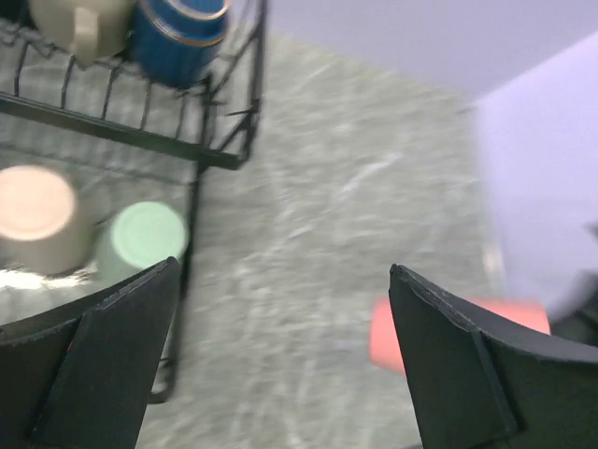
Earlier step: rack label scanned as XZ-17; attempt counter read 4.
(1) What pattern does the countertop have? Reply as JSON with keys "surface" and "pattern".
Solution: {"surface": "countertop", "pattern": "grey, mottled, marble-like"}
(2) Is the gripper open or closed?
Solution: It is open
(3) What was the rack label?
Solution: XZ-17
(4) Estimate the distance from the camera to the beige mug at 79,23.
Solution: about 9.2 inches
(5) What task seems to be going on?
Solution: The robot seems to be arranging cups or mugs on and around a black wire rack.
